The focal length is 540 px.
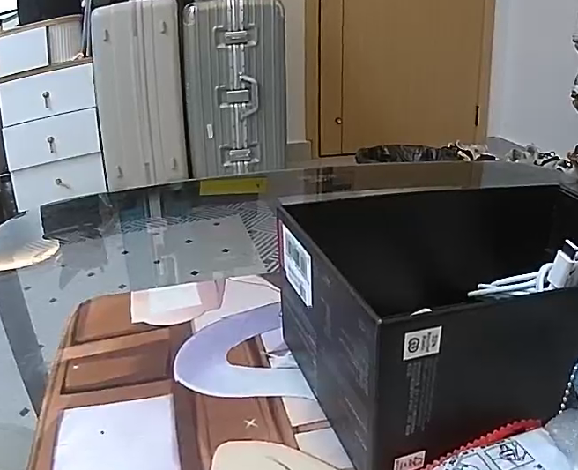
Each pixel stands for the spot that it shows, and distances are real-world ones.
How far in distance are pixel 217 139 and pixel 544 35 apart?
4.955ft

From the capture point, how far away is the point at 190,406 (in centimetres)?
23.4

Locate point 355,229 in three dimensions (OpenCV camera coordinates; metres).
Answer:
(0.033, -0.003, 0.273)

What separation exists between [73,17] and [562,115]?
1.972 meters

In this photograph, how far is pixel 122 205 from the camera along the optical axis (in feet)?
1.786

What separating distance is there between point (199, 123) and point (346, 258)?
1.667m

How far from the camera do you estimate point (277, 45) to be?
180.5 cm

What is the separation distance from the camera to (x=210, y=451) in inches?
8.13

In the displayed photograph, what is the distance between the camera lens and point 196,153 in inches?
74.94

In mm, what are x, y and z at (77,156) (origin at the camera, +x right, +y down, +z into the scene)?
(-744, -301, 1802)

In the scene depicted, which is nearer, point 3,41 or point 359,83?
point 3,41

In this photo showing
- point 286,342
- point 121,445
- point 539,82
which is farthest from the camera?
point 539,82

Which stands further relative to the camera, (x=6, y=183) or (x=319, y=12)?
(x=319, y=12)

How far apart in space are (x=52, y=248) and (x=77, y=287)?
0.107 meters

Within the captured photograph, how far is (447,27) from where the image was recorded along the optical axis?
2.442 metres

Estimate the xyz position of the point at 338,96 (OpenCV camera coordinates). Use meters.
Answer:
(0.213, -0.647, 2.458)

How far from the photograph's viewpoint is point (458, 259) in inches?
11.51

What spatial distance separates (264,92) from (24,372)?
5.514ft

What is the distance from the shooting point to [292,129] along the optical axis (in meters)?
2.468

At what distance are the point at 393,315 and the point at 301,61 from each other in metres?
2.227

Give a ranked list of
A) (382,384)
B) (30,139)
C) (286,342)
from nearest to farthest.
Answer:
(382,384) → (286,342) → (30,139)

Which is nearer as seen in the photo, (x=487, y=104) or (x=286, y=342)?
(x=286, y=342)

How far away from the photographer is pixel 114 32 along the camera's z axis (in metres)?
1.673
